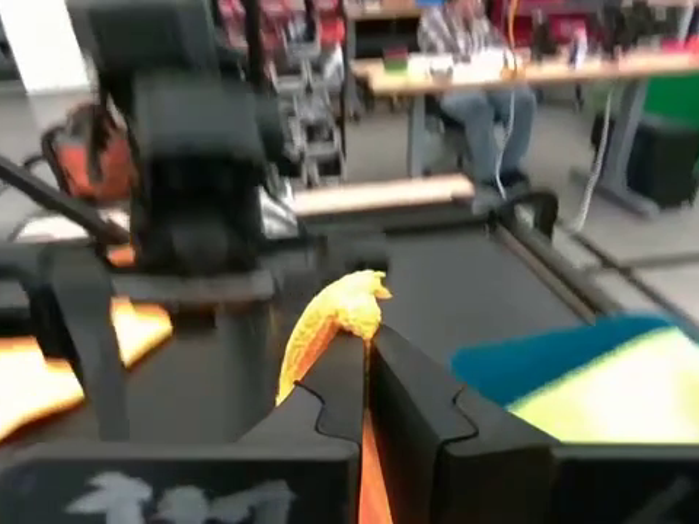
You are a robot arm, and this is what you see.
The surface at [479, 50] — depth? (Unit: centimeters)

242

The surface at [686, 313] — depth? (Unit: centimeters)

185

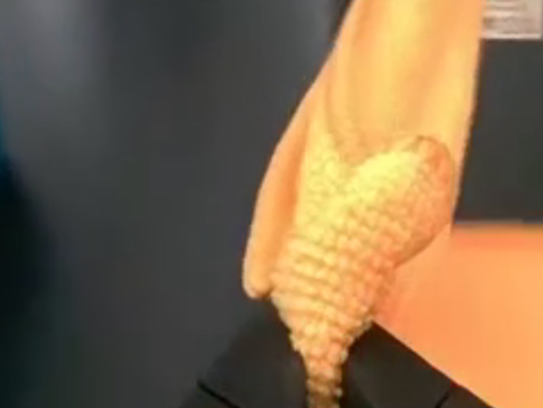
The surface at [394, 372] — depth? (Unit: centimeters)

8

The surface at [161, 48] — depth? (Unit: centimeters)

44

